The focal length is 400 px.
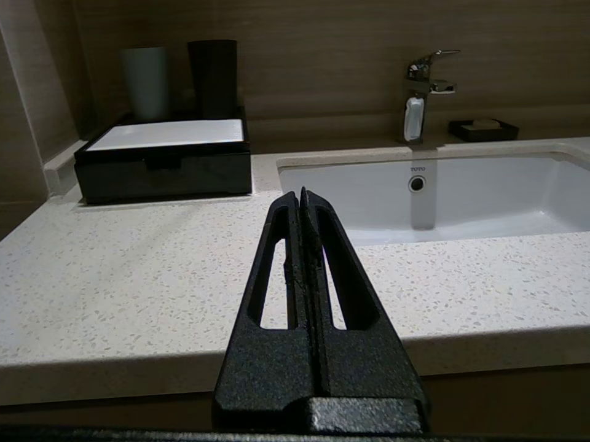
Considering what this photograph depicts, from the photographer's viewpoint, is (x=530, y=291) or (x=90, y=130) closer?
(x=530, y=291)

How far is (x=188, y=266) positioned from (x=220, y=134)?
0.767 feet

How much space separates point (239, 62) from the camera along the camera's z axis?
70.4 cm

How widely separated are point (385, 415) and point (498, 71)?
84.0cm

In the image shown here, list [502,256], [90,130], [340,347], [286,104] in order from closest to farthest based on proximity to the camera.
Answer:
[340,347] → [502,256] → [90,130] → [286,104]

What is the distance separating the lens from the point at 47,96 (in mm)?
522

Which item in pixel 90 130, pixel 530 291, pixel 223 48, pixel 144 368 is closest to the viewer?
pixel 144 368

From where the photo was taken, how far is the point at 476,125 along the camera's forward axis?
74.7cm

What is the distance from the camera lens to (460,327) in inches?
11.46

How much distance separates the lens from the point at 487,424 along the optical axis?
0.334m

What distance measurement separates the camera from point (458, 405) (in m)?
0.321

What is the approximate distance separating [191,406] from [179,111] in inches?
20.96

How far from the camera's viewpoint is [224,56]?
1.959 ft

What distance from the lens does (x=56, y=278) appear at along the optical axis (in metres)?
0.345

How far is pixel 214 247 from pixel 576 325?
11.86 inches

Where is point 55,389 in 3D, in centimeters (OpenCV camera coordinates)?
(-16.9, 11.9, 26.7)

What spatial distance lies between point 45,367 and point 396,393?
0.275 metres

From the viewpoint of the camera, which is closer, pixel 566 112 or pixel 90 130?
pixel 90 130

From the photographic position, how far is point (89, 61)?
669mm

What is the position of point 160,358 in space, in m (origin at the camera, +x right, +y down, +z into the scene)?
(-0.093, 0.094, 0.265)

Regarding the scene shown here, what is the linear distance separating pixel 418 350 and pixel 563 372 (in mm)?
124

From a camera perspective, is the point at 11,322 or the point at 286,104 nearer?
the point at 11,322

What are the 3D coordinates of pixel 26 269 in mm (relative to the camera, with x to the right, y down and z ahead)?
(-254, 46, 358)
